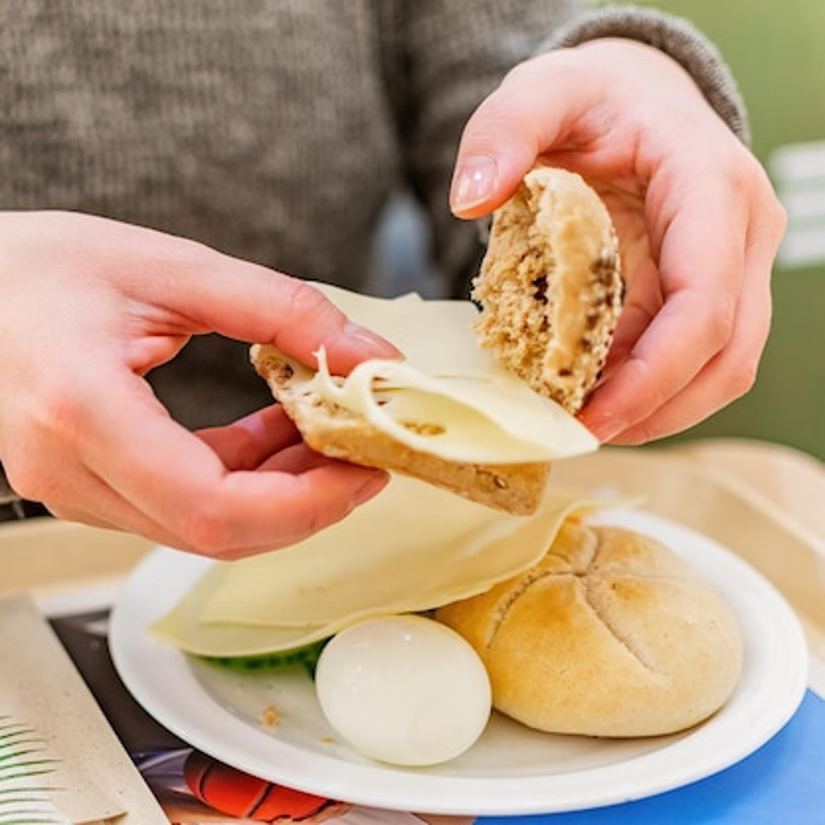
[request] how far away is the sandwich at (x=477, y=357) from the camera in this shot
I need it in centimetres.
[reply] 57.9 cm
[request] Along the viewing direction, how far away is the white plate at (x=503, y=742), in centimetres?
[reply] 58.3 cm
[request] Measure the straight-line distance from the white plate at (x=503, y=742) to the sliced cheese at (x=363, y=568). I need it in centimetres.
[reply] 7.7 cm
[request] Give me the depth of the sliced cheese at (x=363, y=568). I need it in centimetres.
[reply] 62.5 cm
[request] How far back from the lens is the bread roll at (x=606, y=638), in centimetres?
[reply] 57.5 cm
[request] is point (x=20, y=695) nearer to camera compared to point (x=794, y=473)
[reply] Yes
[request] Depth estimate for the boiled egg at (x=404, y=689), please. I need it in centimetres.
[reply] 56.1 cm
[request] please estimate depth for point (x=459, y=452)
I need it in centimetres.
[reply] 52.1 cm
